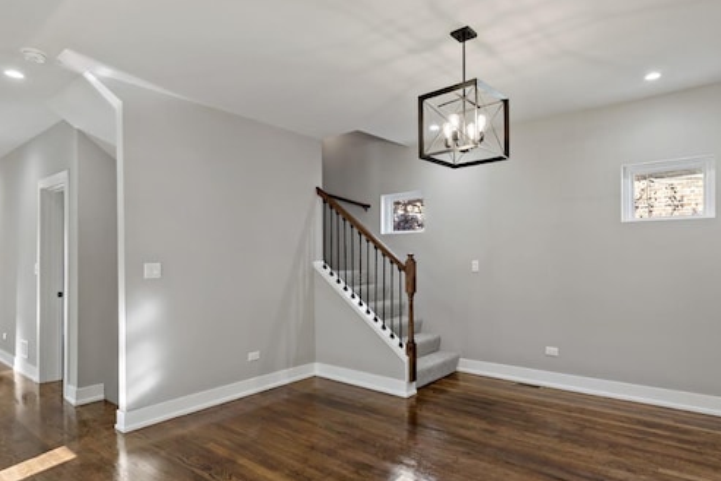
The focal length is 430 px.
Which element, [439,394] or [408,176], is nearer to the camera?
[439,394]

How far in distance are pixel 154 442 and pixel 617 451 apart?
3377 millimetres

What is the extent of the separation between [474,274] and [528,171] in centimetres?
129

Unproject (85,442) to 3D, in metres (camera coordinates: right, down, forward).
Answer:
(-2.06, 1.53, 3.38)

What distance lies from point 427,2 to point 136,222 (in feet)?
9.31

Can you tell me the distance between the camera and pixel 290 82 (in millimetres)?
3724

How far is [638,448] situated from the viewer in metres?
2.83

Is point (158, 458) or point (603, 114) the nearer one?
point (158, 458)

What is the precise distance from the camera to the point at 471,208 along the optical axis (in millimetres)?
4974

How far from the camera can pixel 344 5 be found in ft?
8.53

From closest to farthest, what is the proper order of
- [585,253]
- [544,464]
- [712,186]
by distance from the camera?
[544,464]
[712,186]
[585,253]

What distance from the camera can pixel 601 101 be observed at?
3.95 metres

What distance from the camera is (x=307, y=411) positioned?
384 centimetres

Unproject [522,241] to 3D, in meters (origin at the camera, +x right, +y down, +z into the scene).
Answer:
(1.77, 0.02, 4.55)

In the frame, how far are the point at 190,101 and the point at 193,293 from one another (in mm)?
1756

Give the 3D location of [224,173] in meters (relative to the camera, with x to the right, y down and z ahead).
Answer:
(-1.31, -0.65, 4.38)

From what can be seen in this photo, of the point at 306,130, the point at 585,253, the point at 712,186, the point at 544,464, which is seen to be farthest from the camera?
the point at 306,130

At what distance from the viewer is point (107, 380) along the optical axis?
443 centimetres

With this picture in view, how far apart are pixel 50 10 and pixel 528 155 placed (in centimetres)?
407

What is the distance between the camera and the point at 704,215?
3.54m

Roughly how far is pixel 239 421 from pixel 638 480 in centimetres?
297

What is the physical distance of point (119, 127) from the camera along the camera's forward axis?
147 inches

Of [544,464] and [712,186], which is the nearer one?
[544,464]
